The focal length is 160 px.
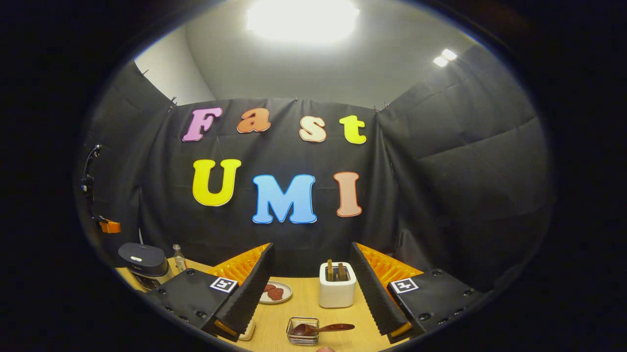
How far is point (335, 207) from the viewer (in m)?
0.95

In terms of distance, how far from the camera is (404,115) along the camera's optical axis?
1.03 meters

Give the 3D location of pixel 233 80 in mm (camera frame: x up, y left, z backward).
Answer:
(2259, 1624, -2269)

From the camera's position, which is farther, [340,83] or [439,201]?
[340,83]

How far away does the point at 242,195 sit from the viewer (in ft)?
2.84

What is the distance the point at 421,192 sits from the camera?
2.626 ft

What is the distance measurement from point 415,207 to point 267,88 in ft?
10.33

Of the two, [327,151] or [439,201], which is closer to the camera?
[439,201]

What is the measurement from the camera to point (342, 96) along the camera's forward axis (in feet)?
8.09

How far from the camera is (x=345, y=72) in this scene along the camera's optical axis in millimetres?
1949

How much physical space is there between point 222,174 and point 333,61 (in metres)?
2.39

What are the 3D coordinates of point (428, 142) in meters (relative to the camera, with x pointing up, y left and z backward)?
(0.264, -0.722, -0.779)

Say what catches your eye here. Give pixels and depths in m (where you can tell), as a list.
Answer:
- rounded lid (143, 261)
- white box-shaped holder (337, 291): 0.373 m
- brown wooden spoon (321, 328)
- light wooden tabletop (303, 303)
- small wire mesh basket (303, 340)

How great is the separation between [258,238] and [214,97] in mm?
3836

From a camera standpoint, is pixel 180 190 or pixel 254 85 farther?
pixel 254 85

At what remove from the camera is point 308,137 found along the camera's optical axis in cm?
107.4

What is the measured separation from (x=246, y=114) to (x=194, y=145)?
492mm

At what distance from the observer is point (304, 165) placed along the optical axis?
1.01 metres
